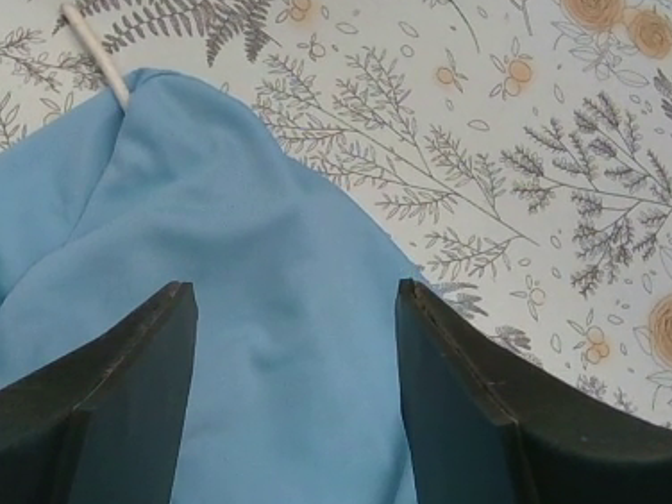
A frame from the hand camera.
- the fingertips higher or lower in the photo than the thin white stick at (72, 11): lower
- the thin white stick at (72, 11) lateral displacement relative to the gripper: 9.6 cm left
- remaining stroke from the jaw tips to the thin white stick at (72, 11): 17.1 cm
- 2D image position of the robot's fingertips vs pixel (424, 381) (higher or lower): higher
